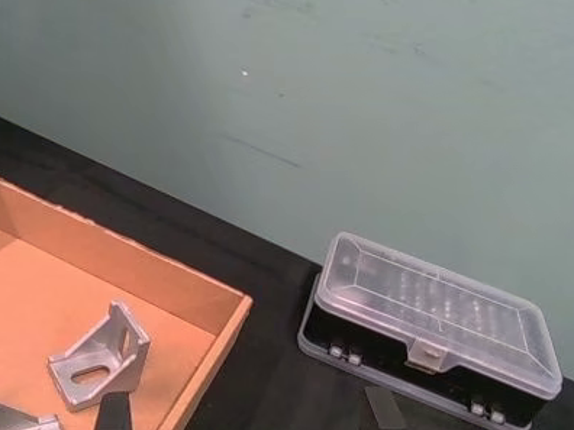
Roughly how long would you say the box at (415, 327) is? Roughly is fine. Use a full sentence. The estimated length of the box at (415, 327) is 15 centimeters.
Let me know the depth of the box at (415, 327). Roughly is fine. Use a full sentence. From the viewpoint of this photo, the box at (415, 327) is 35 centimeters away.
